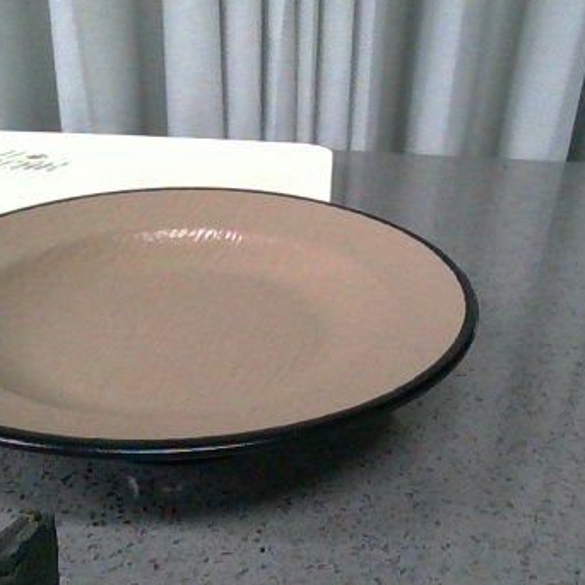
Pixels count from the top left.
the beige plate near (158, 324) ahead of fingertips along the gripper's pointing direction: 19 cm
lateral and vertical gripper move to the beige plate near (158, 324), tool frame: Left by 5 cm, down by 6 cm
